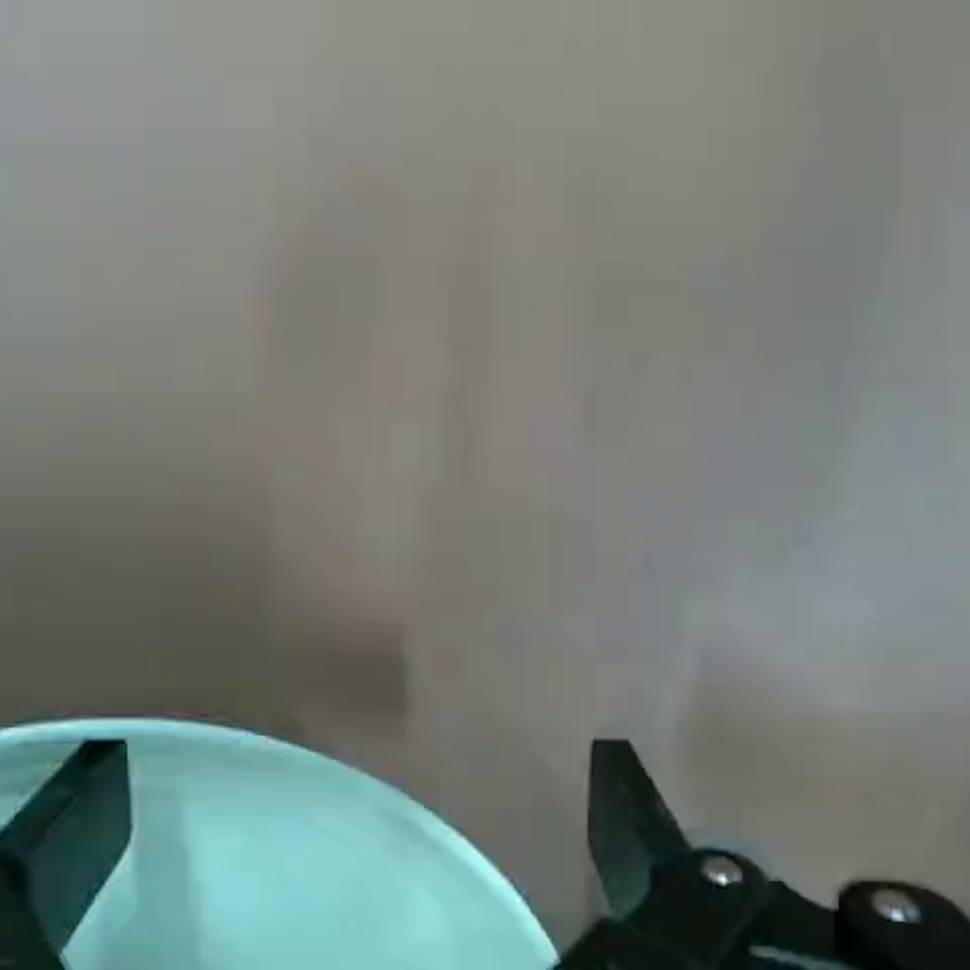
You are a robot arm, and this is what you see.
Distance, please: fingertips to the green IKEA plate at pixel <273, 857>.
27 millimetres
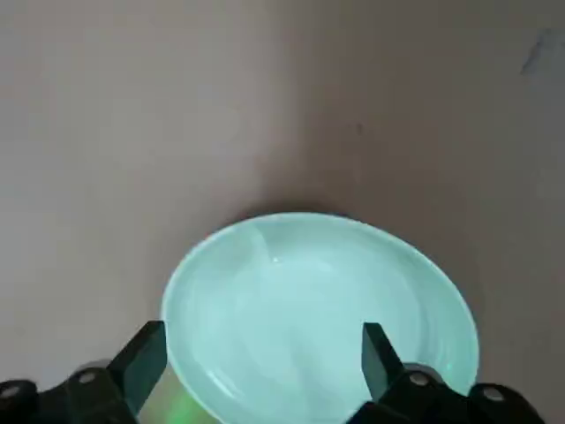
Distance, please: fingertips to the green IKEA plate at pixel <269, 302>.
79 millimetres
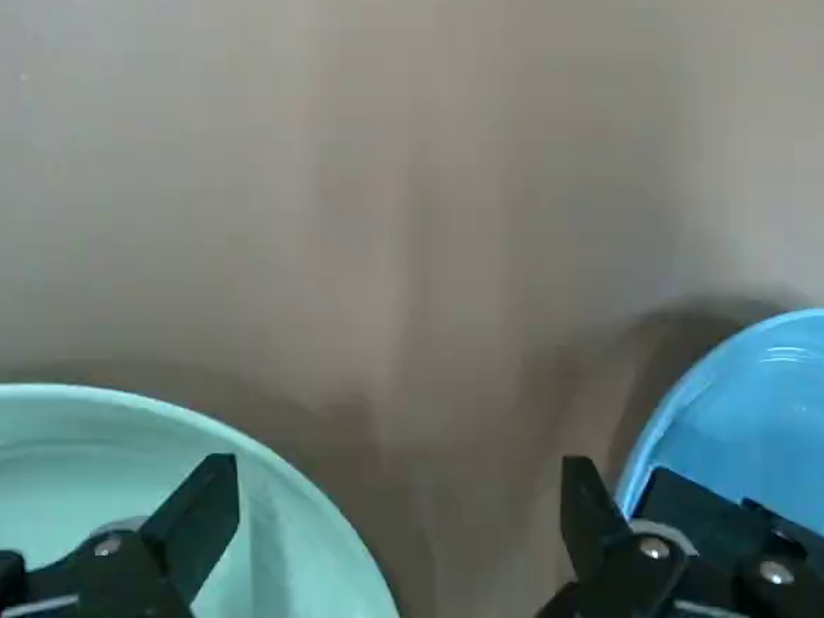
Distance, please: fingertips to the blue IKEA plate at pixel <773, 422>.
158 millimetres
